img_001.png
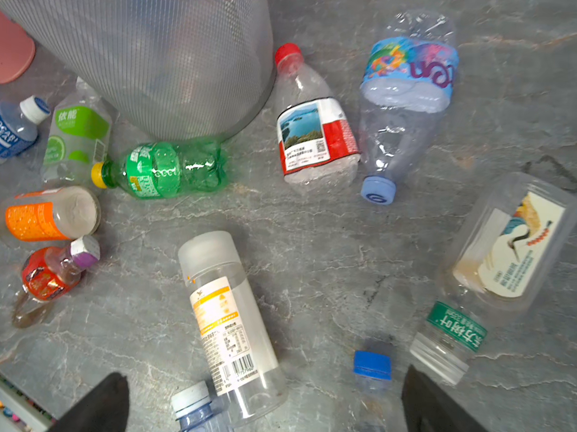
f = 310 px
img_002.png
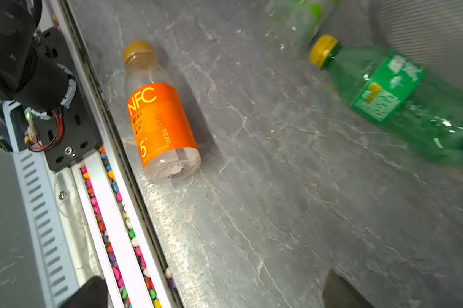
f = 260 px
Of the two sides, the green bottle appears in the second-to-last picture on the left.
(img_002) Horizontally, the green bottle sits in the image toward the right.
